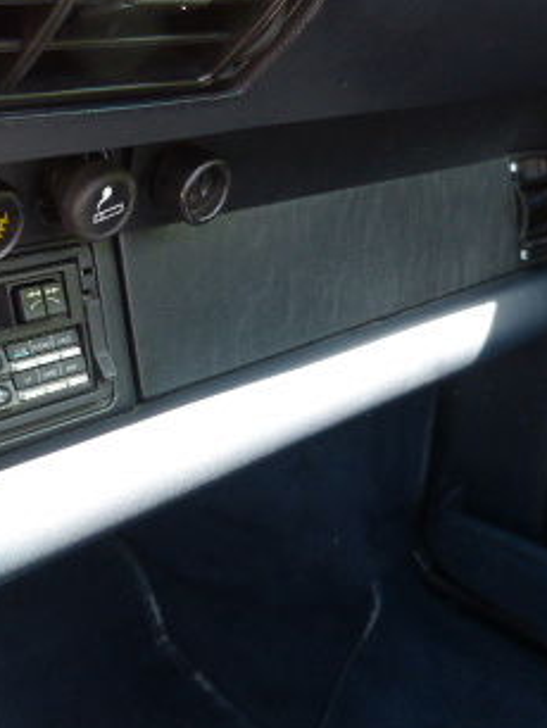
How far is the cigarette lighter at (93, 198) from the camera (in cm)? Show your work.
Edge pixels: (50, 197), (136, 197)
Actual size: about 3.0 cm
Apparent size = 136 - 50 = 86 px
Focal length: about 1140 px
Distance = focal length * actual size / apparent size = 1140 * 3.0 / 86 = 39.8 cm
